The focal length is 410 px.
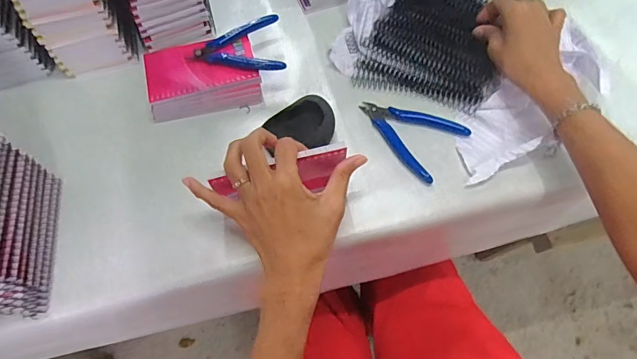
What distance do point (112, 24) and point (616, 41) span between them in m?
0.616

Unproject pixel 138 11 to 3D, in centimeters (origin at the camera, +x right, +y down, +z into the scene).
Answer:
(-21.4, -20.0, 47.4)

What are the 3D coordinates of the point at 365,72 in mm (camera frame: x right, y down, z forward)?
(58, -132, 507)

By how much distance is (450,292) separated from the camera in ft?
1.927

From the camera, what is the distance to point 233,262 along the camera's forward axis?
410mm

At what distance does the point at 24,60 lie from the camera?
476 millimetres

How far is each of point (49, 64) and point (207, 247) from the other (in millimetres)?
323

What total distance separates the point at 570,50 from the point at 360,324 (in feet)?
1.458

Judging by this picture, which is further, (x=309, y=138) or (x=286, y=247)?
(x=309, y=138)

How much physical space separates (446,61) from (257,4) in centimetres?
27.2

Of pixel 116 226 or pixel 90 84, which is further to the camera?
pixel 90 84

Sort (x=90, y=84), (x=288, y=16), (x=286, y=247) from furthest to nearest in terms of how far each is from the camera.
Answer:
(x=288, y=16) → (x=90, y=84) → (x=286, y=247)

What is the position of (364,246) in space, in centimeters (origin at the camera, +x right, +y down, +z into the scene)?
(4.7, 7.0, 43.4)

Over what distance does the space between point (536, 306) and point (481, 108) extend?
2.845 feet

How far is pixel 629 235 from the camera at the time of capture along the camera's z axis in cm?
35.1

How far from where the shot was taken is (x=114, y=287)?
0.399 meters

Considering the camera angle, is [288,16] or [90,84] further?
[288,16]

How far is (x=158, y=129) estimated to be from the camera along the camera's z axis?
0.476m

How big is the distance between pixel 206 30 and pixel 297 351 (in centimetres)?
41.8

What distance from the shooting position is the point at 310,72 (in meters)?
0.516

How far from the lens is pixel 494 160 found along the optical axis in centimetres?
44.7

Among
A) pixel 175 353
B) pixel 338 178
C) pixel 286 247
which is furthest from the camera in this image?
pixel 175 353

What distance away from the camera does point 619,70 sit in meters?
0.508
